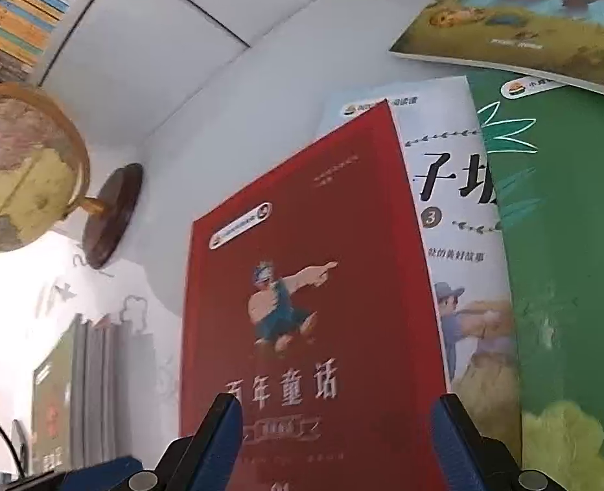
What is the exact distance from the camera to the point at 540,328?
0.367 feet

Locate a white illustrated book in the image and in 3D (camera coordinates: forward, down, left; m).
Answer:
(459, 205), at (0.158, -0.018, -0.065)

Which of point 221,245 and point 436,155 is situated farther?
point 221,245

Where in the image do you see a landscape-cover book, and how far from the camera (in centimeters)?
[569, 4], 14.6 centimeters

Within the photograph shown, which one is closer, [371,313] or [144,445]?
[371,313]

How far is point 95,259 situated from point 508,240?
449 millimetres

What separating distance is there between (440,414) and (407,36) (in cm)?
21.8

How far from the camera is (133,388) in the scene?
0.290m

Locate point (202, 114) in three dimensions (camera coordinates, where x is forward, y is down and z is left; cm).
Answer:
(39.8, -13.9, 10.5)

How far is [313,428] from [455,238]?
0.099 metres

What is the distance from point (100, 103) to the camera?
0.435m

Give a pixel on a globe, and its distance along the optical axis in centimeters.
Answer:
[5, 172], 29.8 centimeters

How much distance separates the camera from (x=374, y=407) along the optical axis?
142 mm

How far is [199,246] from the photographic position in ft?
0.902

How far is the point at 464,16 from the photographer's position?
0.638ft

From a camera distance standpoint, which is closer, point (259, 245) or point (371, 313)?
point (371, 313)

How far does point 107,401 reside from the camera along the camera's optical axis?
0.984ft

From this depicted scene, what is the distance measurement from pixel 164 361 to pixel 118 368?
0.289 feet

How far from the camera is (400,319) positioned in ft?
0.496

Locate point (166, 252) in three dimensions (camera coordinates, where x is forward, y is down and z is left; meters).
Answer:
(0.327, 0.004, 0.115)
